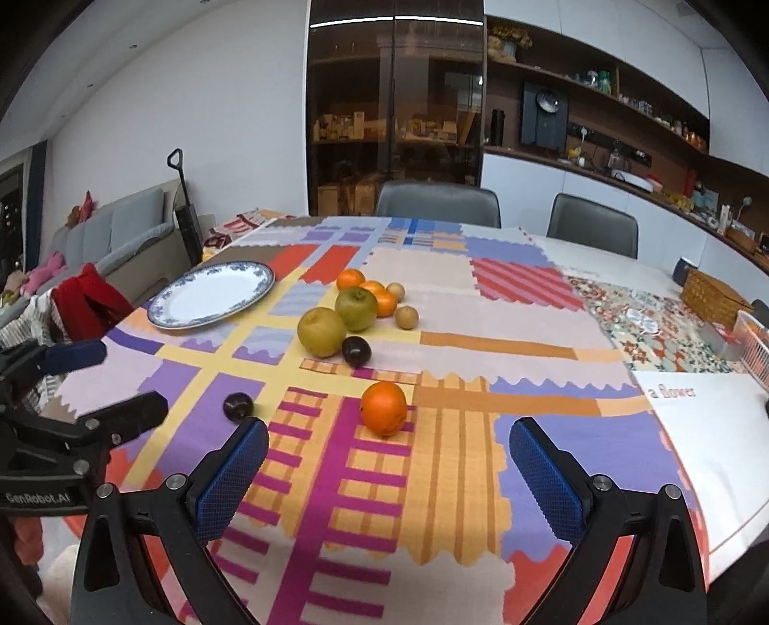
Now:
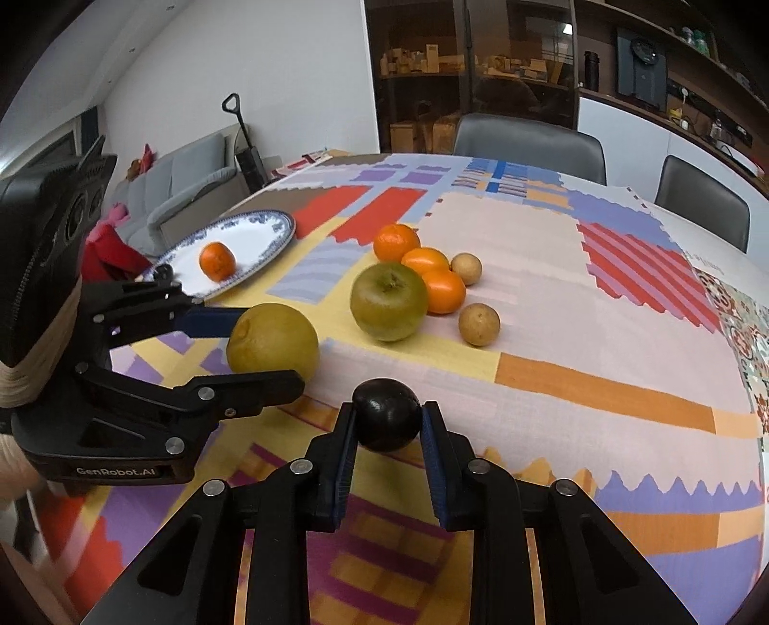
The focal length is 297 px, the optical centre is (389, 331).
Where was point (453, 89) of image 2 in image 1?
[372, 148]
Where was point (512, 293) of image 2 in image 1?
[424, 304]
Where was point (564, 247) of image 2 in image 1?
[459, 275]
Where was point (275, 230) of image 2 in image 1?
[257, 275]
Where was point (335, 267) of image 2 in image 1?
[311, 297]
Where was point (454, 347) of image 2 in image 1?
[394, 331]
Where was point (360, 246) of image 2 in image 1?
[324, 285]
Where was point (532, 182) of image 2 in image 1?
[438, 234]
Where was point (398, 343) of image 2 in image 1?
[362, 331]
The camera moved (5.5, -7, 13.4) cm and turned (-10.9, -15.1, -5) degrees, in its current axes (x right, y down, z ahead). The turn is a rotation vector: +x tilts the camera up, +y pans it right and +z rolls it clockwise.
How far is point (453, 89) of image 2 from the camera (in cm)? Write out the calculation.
Same point in image 1: (372, 148)
Lens distortion: too large to triangulate
Depth by eye ≈ 93.1 cm
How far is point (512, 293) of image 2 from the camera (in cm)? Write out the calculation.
Same point in image 1: (424, 304)
Lens distortion: too large to triangulate
Depth by eye ≈ 22.2 cm
